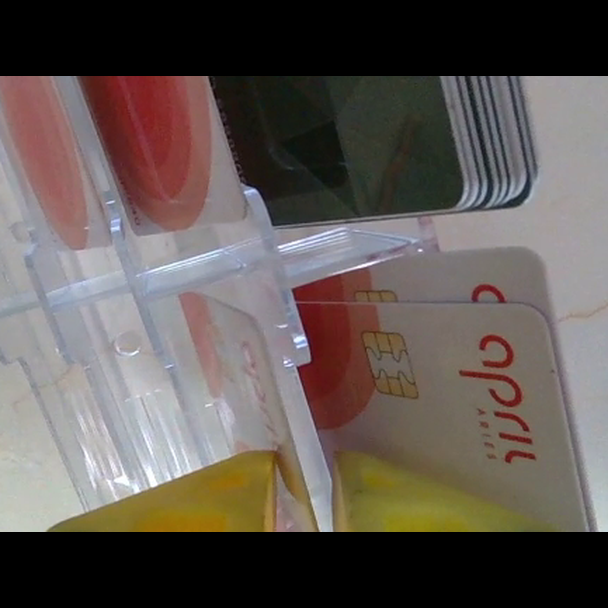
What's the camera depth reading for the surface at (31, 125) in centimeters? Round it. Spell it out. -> Eleven centimetres
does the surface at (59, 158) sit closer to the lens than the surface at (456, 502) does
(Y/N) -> N
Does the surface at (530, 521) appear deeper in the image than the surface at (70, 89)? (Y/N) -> N
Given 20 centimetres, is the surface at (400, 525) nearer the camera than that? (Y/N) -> Y
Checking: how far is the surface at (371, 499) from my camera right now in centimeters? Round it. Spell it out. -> Seven centimetres
